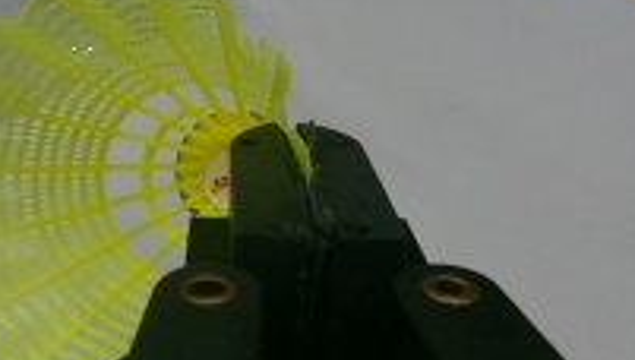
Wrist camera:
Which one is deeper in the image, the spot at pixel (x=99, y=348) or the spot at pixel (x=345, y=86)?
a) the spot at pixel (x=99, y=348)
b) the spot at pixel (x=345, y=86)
b
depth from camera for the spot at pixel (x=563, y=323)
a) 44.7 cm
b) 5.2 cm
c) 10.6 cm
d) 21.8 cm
d
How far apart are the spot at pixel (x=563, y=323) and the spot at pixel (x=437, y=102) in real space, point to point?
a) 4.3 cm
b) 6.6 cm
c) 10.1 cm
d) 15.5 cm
c
